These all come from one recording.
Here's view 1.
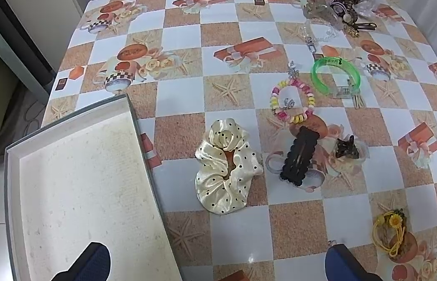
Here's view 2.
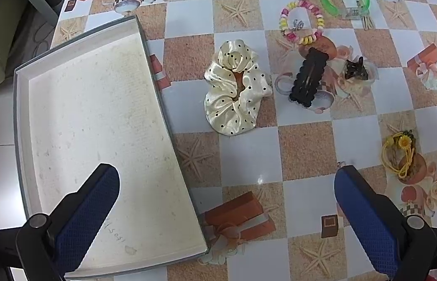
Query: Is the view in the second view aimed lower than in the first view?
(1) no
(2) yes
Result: 2
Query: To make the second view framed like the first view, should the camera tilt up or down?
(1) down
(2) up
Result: 2
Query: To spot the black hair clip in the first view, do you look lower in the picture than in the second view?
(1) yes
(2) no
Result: 1
